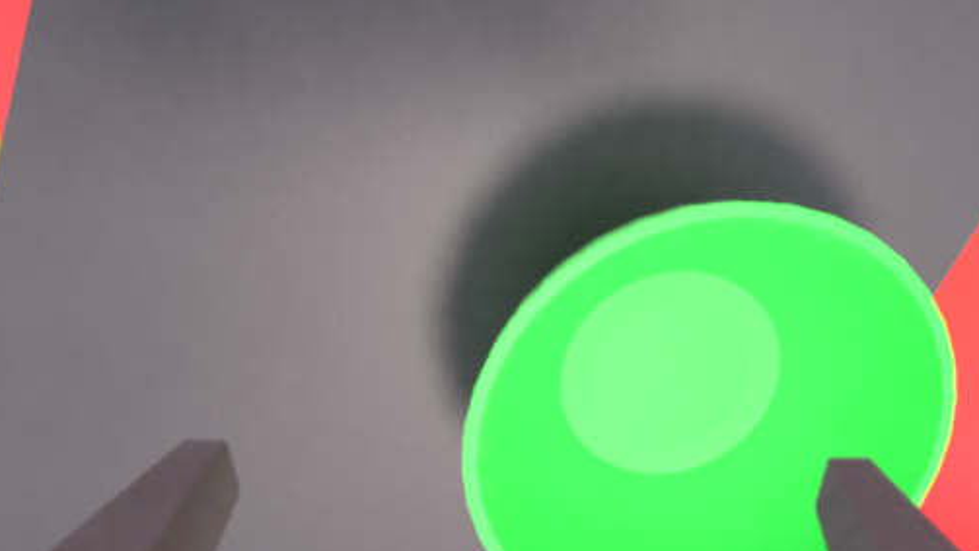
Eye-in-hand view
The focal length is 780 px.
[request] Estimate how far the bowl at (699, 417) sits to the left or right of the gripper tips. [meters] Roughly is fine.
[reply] 0.04 to the right
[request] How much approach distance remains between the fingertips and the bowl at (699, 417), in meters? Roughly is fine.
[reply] 0.10
